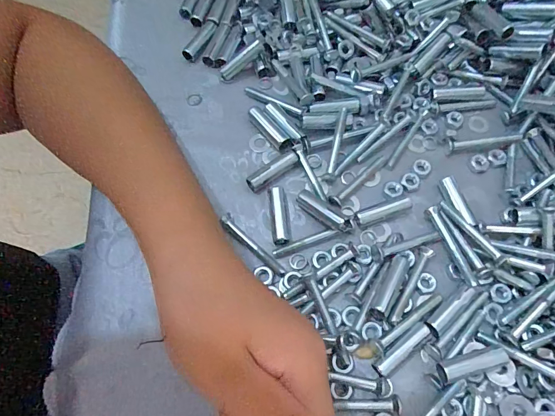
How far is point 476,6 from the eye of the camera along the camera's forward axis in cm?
30.0

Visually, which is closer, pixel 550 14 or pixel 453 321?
pixel 453 321

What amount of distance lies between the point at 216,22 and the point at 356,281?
24.6 cm

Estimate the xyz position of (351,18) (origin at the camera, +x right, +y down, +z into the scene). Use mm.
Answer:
(60, -154, 307)

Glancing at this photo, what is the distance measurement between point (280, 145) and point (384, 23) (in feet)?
0.452

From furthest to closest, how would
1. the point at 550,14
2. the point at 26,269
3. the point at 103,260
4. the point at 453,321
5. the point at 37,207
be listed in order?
the point at 37,207 > the point at 26,269 > the point at 550,14 > the point at 103,260 > the point at 453,321

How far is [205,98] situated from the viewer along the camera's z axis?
305 mm

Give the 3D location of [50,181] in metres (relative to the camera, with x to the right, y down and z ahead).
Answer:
(-0.640, -0.075, 1.101)

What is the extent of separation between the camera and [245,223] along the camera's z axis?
0.849ft

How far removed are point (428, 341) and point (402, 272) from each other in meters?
0.042

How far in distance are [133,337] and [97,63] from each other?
173mm

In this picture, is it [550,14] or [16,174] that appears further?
[16,174]

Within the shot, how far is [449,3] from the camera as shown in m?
0.303

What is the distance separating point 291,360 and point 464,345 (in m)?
0.127

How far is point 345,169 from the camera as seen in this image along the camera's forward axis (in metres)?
0.275

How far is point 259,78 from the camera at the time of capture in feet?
1.011

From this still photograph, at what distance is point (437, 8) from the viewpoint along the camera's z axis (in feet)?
1.007

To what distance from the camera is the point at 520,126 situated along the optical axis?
0.284 meters

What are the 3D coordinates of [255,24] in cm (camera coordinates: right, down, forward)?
(-1.8, -15.3, 32.0)

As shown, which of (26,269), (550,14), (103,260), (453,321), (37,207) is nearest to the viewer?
(453,321)

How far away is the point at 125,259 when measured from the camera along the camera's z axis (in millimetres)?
250

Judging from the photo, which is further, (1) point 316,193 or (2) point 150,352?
(1) point 316,193

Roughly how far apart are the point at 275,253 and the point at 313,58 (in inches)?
6.59
